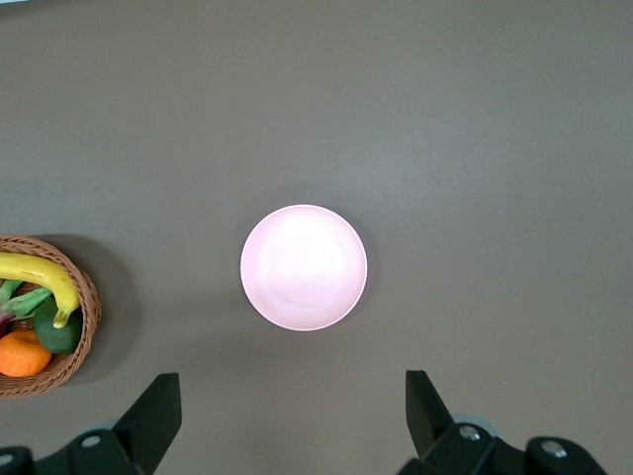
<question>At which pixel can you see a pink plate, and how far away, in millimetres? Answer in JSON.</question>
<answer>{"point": [304, 268], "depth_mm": 613}</answer>
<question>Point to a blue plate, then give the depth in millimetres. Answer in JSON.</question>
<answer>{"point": null, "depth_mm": null}</answer>
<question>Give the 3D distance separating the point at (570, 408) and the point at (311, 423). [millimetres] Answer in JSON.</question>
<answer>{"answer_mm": 424}</answer>
